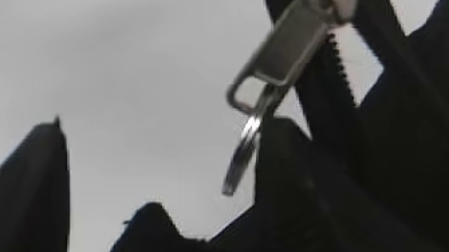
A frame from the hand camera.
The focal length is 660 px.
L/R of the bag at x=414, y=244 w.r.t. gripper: Right
